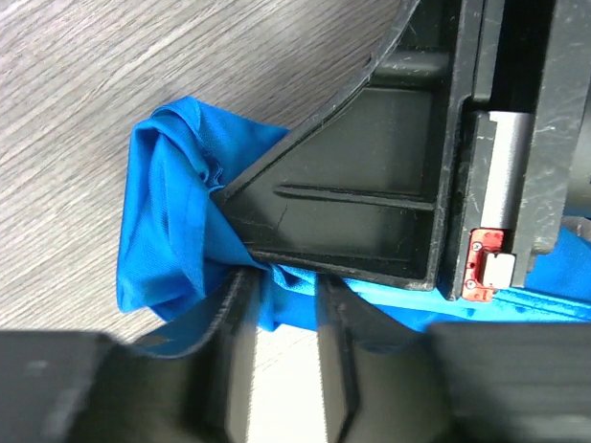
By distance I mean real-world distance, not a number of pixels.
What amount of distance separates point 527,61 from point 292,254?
0.264ft

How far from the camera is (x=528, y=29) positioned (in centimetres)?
8.8

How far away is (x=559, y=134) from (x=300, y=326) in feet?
0.45

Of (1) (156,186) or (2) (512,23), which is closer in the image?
(2) (512,23)

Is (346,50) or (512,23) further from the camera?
(346,50)

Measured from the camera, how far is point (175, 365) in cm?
4.4

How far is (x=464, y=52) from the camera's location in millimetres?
92

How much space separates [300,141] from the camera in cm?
11.3

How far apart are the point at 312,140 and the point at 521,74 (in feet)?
0.18

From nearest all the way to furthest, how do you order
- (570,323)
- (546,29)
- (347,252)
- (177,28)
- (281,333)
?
(570,323) → (546,29) → (347,252) → (177,28) → (281,333)

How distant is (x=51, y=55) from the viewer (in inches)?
5.43

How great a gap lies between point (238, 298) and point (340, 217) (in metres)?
0.04

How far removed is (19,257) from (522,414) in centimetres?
19.2

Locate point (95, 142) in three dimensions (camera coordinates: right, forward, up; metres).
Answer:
(-0.081, 0.151, 0.032)

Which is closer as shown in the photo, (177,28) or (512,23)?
(512,23)

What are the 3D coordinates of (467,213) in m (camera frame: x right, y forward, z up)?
(0.043, 0.094, 0.002)

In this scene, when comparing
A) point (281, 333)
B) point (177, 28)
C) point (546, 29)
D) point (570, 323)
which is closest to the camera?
point (570, 323)

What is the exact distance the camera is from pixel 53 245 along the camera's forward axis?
16.3cm

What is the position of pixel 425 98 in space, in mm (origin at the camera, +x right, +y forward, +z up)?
(37, 107, 35)

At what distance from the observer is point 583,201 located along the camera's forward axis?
104mm

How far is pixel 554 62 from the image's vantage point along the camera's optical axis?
82 millimetres

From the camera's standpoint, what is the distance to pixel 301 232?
120 millimetres

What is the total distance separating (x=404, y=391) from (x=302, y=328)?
162 mm
